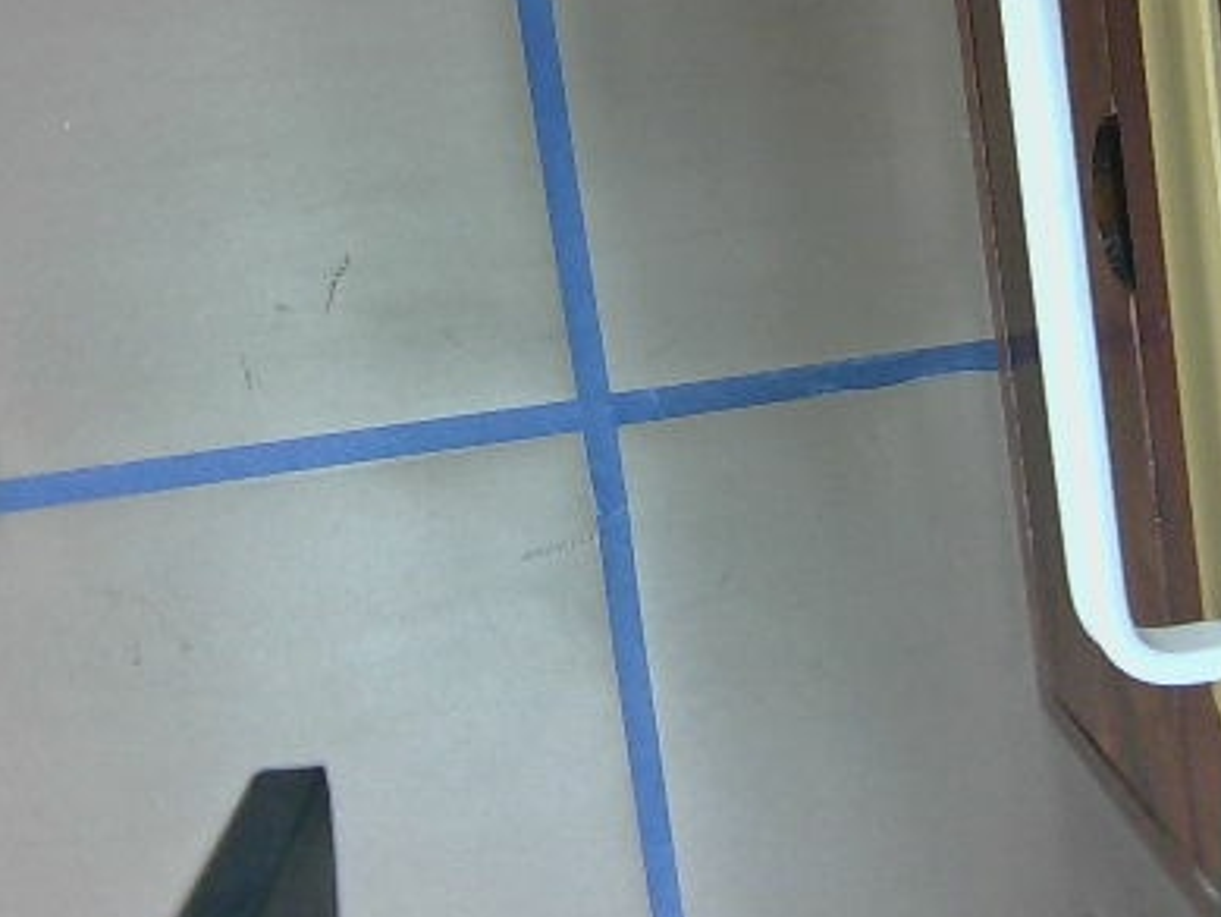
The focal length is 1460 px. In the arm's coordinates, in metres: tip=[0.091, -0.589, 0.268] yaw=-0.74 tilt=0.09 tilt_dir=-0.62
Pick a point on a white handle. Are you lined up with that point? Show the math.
White handle: pixel (1159, 654)
Where the gripper would land: (620, 369)
Gap right in the picture ≈ 0.094 m
Gap up in the picture ≈ -0.030 m
Picture right, in the arm's axes = (cos(yaw), sin(yaw)) = (cos(-0.74), sin(-0.74)) = (0.738, -0.674)
Picture up, in the arm's axes = (-sin(yaw), cos(yaw)) = (0.674, 0.738)
Move = gap right × picture right + gap up × picture up = 0.094 × (0.738, -0.674) + (-0.030) × (0.674, 0.738) = (0.049, -0.085) m
New position = tip + move = (0.091, -0.589) + (0.049, -0.085) = (0.140, -0.674) m
Distance to move = √(0.049² + (-0.085)²) = 0.098 m
Lined up (within 0.02 m)? 0.098 ≥ 0.02, so no
